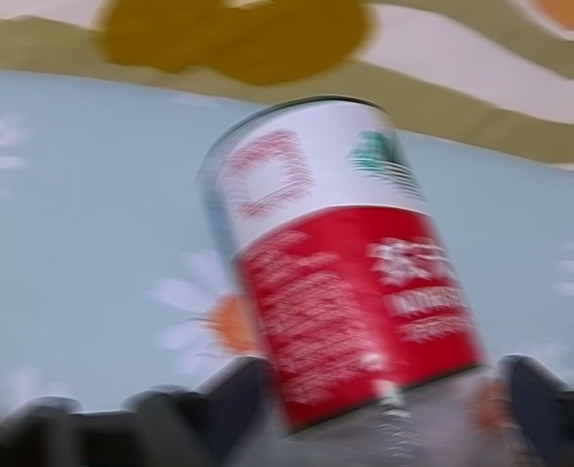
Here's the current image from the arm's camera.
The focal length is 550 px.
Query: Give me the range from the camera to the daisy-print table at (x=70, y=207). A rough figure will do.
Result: 21 cm
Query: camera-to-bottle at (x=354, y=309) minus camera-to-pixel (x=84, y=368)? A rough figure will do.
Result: -5 cm
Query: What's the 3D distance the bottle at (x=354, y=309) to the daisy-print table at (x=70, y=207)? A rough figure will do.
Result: 13 cm
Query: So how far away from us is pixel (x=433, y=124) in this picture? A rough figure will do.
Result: 42 cm
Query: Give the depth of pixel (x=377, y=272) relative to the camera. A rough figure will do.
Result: 14 cm
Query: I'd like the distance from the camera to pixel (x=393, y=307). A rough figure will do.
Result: 13 cm
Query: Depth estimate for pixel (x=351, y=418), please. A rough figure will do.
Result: 13 cm
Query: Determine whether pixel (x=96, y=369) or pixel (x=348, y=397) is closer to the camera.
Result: Pixel (x=348, y=397)
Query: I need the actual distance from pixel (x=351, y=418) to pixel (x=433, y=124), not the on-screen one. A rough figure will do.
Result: 33 cm
